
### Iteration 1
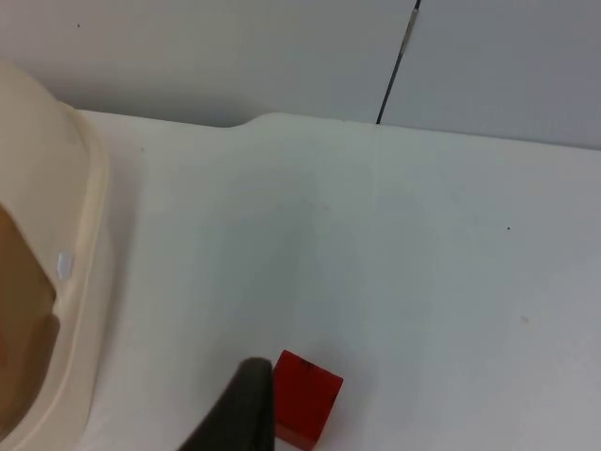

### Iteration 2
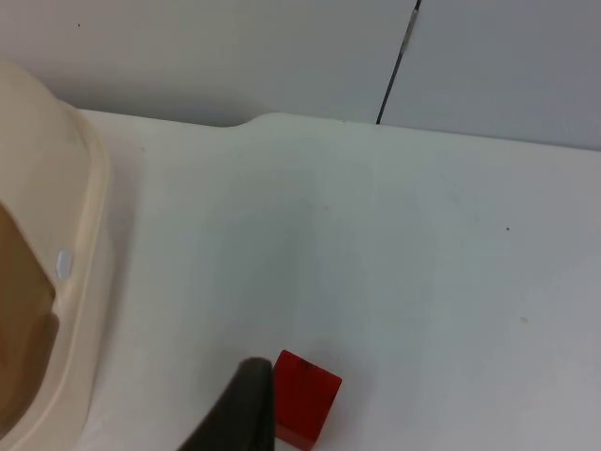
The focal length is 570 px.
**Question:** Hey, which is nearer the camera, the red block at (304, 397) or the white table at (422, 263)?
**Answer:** the red block

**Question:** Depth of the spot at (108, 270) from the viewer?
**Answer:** 0.457 metres

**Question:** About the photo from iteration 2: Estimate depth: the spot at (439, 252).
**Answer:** 0.532 metres

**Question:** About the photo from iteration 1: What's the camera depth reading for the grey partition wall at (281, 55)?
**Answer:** 0.526 metres

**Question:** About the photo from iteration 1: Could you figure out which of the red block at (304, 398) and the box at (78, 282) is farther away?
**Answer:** the red block

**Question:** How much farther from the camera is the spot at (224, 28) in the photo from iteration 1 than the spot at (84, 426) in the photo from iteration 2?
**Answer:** 0.079 metres

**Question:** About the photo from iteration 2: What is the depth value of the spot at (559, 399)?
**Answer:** 0.472 metres

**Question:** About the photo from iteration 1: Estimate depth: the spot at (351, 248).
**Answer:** 0.524 metres

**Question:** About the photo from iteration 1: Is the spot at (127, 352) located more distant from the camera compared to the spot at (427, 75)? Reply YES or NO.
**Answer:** NO

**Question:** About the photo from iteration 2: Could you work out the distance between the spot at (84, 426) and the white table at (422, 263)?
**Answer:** 0.310 metres

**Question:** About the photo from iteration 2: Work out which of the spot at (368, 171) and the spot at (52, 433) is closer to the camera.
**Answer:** the spot at (52, 433)

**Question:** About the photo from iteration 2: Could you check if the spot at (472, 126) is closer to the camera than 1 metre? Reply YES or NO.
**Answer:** YES

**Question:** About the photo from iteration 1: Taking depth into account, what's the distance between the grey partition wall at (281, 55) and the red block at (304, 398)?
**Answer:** 0.302 metres

